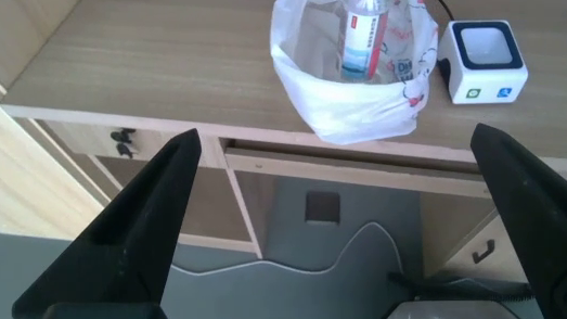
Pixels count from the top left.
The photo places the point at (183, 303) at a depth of 41 in.
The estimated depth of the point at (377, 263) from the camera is 42 in.
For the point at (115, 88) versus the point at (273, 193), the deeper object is the point at (273, 193).
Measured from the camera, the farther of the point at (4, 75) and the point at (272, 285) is the point at (272, 285).
